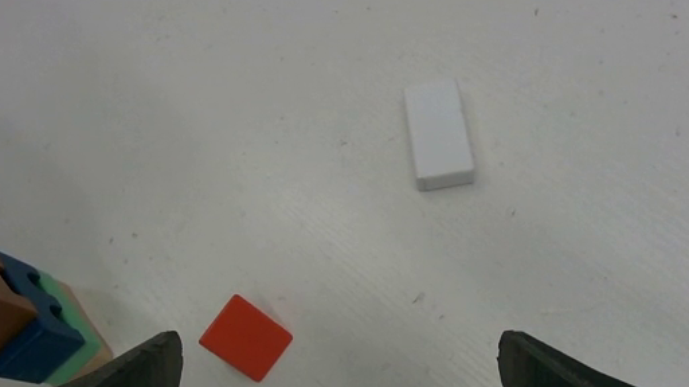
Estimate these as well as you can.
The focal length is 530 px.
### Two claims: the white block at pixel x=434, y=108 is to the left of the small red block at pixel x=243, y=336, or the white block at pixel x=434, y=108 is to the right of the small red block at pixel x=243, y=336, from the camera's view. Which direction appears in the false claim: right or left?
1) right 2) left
2)

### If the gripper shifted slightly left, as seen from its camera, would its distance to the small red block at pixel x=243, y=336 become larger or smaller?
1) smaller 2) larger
1)

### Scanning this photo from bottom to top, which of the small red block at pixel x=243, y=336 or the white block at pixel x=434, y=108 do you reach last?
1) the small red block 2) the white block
2)

